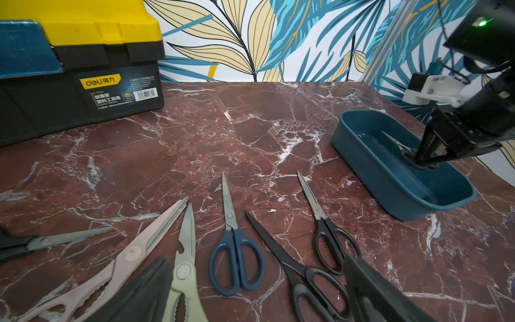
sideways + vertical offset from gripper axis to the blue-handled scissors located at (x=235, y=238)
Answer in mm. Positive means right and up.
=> [-29, -107]
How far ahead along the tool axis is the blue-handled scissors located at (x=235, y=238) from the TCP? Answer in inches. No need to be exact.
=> 4
